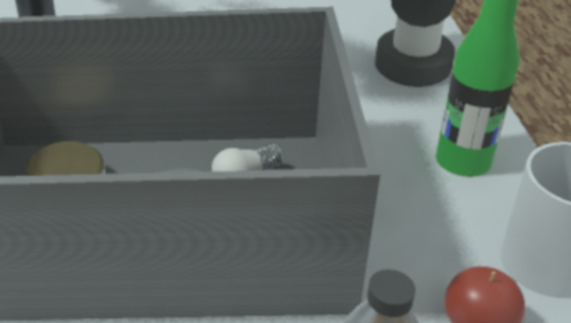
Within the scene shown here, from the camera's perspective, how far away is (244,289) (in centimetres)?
70.4

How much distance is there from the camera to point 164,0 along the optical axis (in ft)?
3.814

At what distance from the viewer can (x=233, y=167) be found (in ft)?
2.684

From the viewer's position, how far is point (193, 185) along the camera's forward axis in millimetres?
618

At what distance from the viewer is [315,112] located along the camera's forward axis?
2.956 ft

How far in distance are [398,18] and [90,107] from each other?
15.51 inches

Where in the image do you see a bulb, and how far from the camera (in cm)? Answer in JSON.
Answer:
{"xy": [248, 160], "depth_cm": 83.0}

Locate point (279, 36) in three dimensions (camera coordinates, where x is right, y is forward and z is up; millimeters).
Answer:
(-7, 830, 131)

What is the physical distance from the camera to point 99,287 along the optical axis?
0.688m

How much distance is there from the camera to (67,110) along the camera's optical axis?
865 millimetres

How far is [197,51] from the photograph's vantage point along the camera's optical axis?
0.832 meters

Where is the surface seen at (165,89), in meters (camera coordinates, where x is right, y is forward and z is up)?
(-0.132, 0.860, 0.079)
